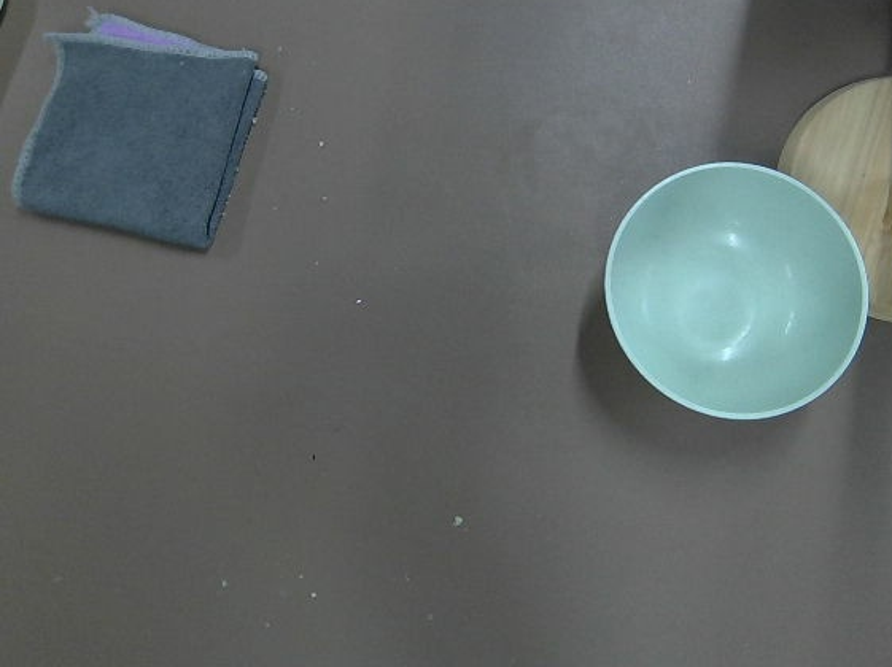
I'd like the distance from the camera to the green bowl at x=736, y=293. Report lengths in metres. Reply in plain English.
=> The distance between the lens and the green bowl at x=736, y=293 is 0.42 metres.
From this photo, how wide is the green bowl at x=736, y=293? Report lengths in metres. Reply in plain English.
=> Edge to edge, the green bowl at x=736, y=293 spans 0.13 metres.
